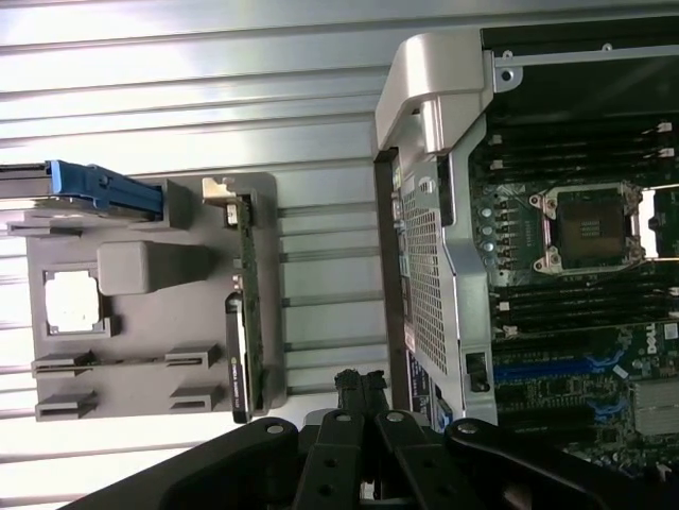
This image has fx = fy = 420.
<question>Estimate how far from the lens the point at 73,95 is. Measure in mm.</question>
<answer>366</answer>
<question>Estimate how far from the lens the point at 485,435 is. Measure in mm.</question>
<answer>99</answer>
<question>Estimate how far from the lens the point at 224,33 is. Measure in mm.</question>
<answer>366</answer>
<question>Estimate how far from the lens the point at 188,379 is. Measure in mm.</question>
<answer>364</answer>
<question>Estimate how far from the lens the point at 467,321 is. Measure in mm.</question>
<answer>204</answer>
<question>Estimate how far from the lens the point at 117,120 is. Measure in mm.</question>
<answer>367</answer>
